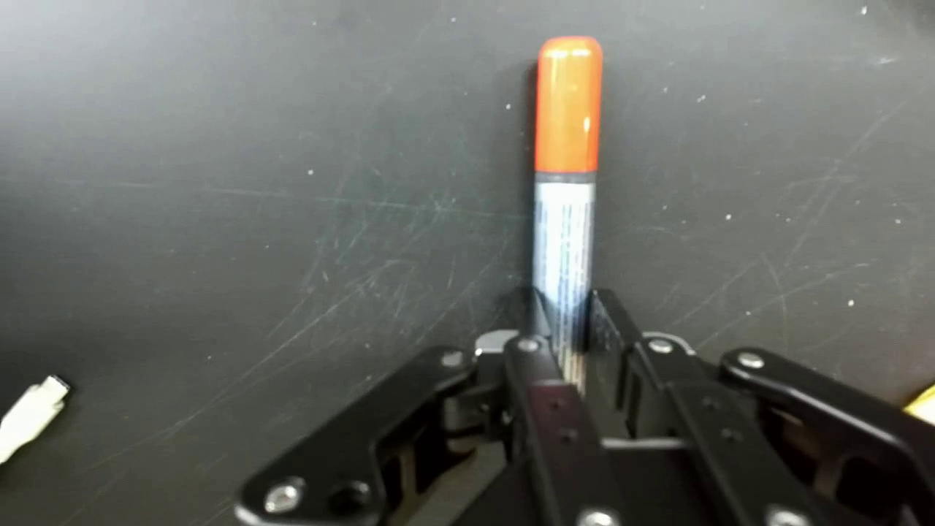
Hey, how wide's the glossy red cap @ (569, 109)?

18 millimetres.

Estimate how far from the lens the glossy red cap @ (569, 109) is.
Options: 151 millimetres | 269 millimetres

151 millimetres

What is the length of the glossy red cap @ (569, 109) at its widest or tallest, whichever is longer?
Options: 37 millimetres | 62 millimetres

37 millimetres

